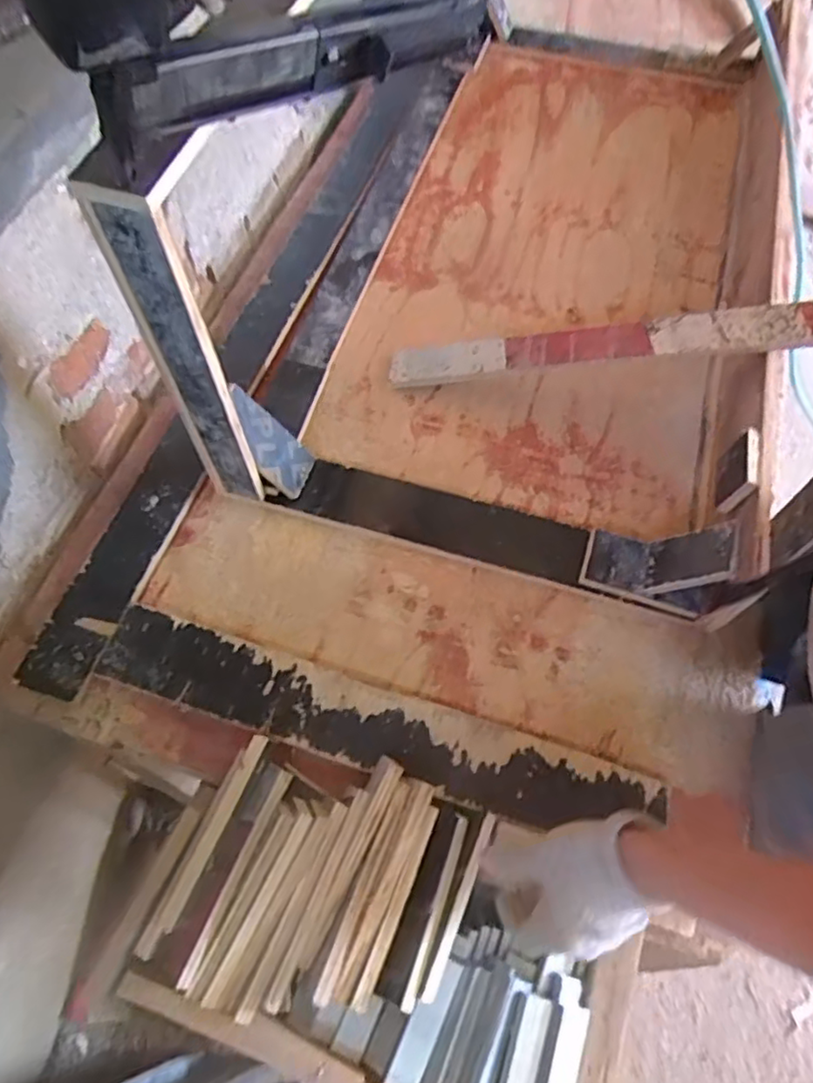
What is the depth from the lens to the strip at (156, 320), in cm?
58.7
